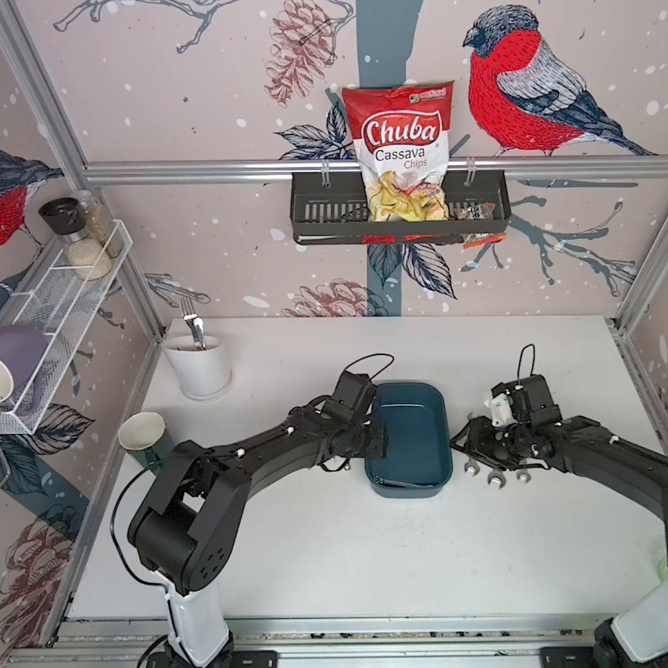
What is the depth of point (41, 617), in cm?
84.7
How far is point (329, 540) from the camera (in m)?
0.894
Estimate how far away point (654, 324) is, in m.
1.225
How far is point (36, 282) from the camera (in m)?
0.805
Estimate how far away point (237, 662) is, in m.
0.755
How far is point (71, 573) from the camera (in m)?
0.905
